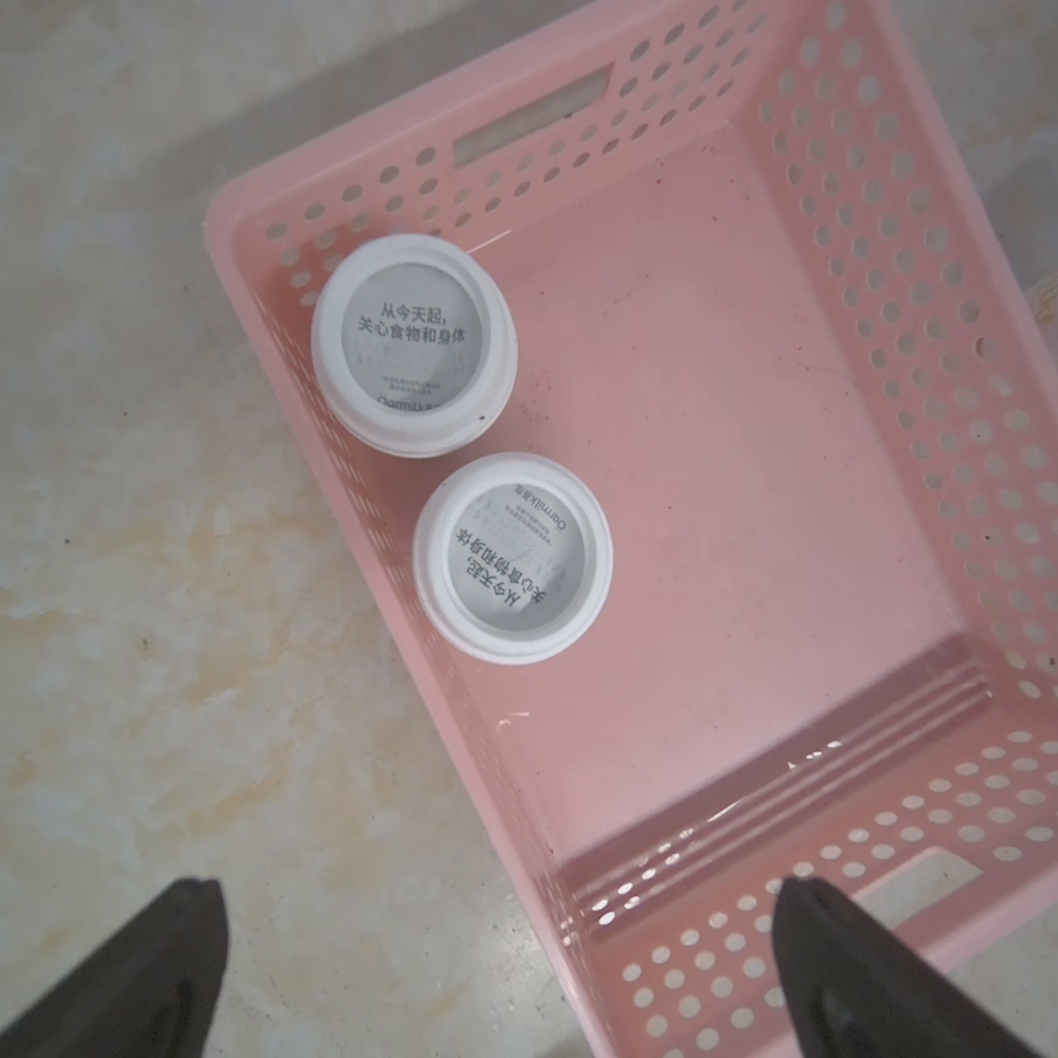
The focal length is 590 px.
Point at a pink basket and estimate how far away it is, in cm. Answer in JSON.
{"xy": [900, 438], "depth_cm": 27.4}
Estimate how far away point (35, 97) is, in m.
0.27
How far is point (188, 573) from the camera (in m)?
0.27
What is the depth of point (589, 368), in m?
0.28
